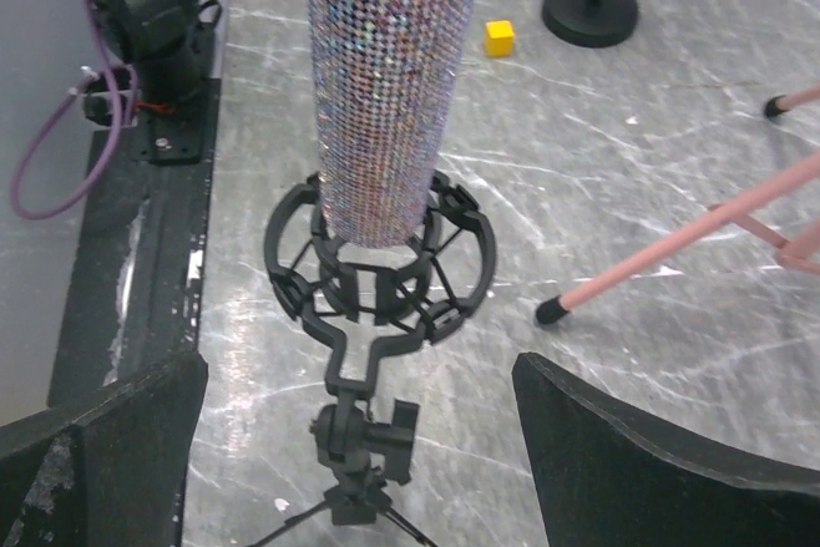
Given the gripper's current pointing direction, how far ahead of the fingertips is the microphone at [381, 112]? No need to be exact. approximately 4cm
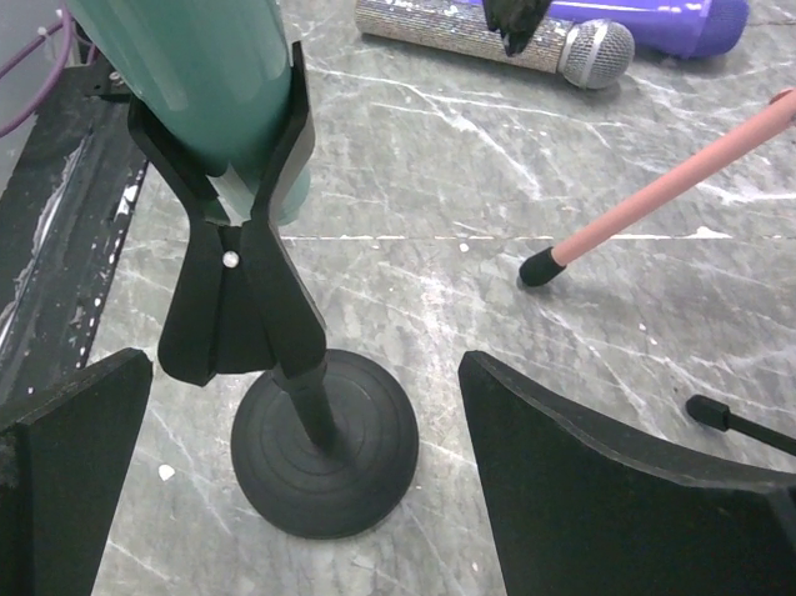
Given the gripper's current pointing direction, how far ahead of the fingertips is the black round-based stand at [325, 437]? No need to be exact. approximately 5cm
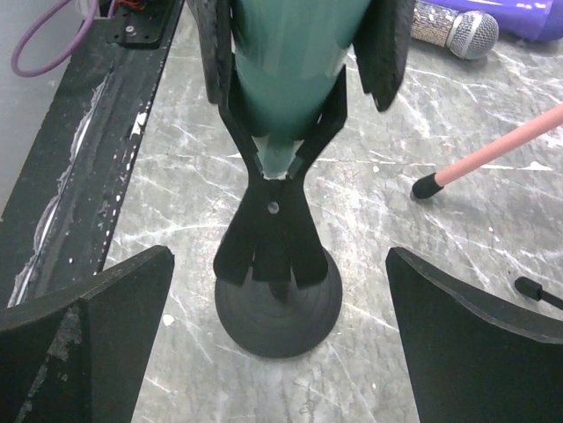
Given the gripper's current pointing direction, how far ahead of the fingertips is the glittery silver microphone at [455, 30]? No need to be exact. approximately 34cm
